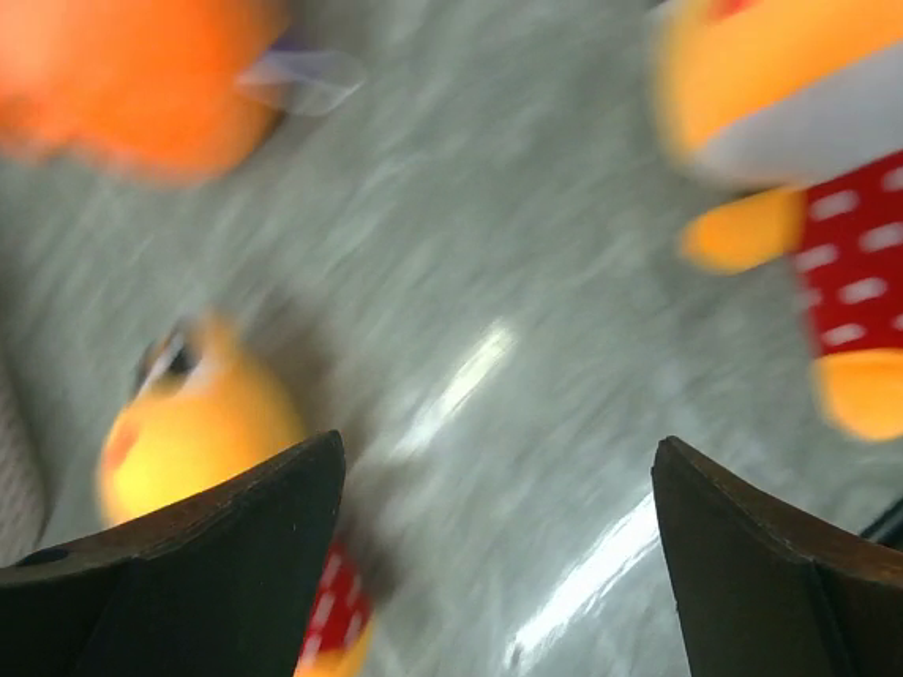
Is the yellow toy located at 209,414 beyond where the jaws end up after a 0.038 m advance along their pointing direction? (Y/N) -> Y
